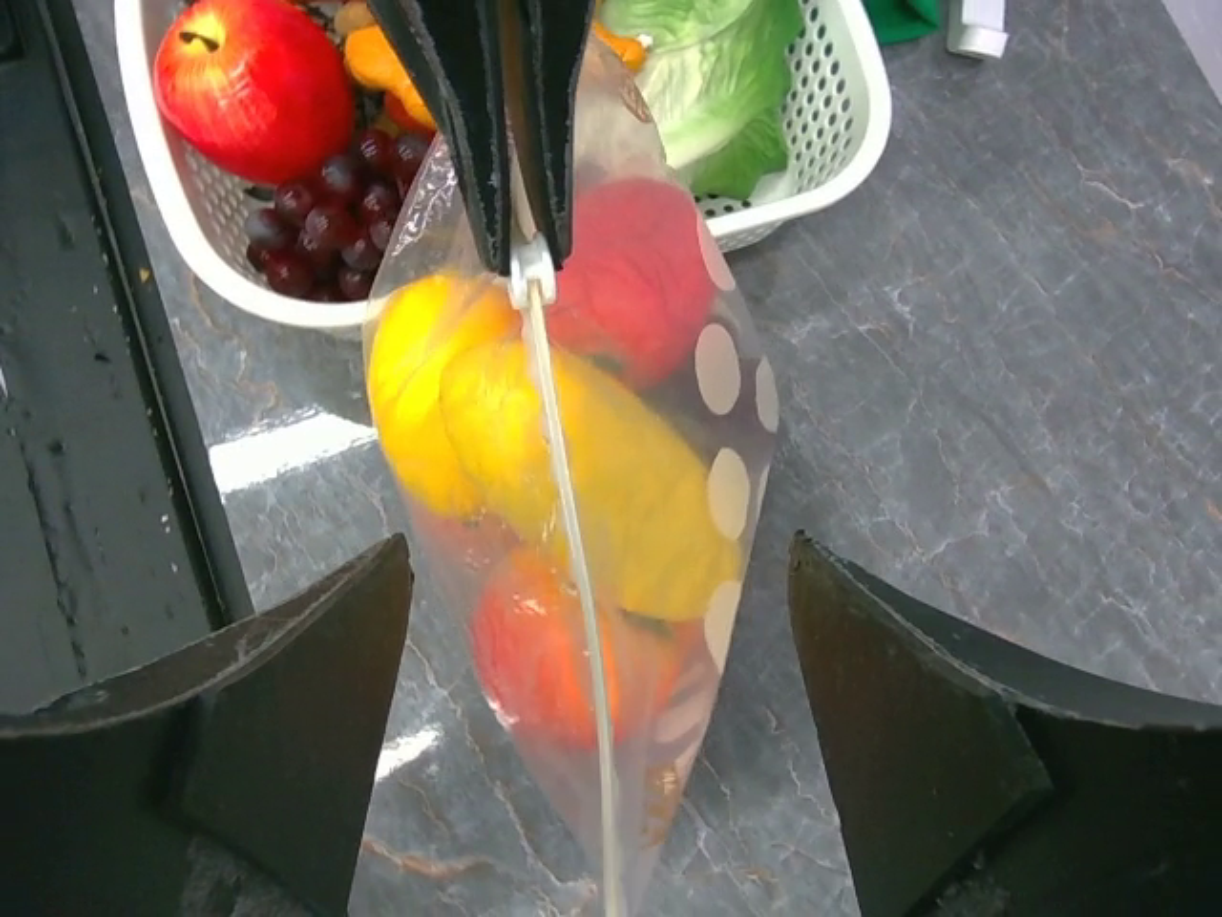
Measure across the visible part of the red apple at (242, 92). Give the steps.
Actual size ~ 8.2 cm
Edge pixels: (155, 92), (354, 92)
Size in pixels = 354 - 155 = 199 px
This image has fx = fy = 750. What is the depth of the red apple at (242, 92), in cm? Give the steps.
Distance = focal length * actual size / size in pixels = 750 * 8.2 / 199 = 30.9 cm
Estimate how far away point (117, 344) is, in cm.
38.9
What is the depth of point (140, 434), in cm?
38.1
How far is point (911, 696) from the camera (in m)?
0.090
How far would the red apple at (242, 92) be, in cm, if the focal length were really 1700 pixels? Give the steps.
Distance = focal length * actual size / size in pixels = 1700 * 8.2 / 199 = 70.1 cm
